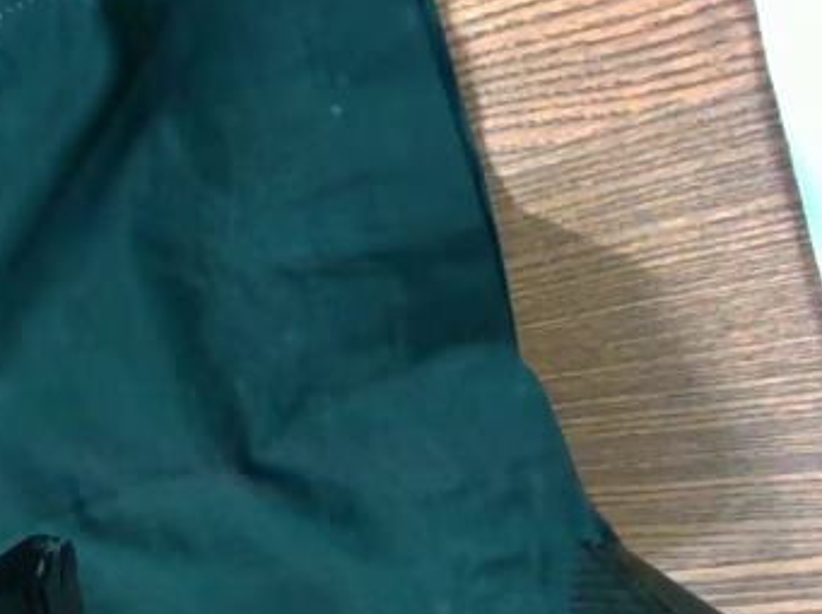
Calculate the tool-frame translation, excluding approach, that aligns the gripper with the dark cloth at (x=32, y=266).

left by 92 mm and down by 24 mm

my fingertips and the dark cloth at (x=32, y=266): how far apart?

180 mm

